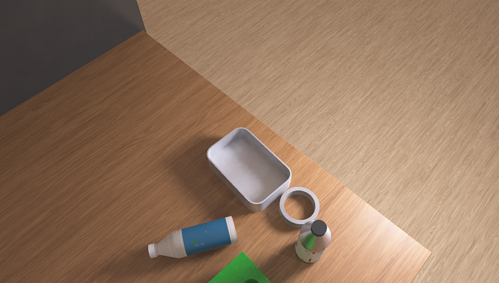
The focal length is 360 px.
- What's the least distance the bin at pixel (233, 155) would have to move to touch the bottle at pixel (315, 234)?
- 0.11 m
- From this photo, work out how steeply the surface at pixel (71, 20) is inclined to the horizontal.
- 90°
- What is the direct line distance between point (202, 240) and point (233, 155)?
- 0.26 m
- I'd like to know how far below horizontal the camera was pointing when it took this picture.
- 58°
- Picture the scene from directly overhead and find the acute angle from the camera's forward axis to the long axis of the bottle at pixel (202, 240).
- 75°
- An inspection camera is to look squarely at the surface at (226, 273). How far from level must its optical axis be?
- 90°
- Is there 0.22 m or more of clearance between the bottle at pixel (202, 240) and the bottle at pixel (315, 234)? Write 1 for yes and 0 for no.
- 0
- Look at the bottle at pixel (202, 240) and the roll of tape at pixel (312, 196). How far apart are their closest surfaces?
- 0.12 m
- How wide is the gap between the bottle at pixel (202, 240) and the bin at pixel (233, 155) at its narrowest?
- 0.05 m
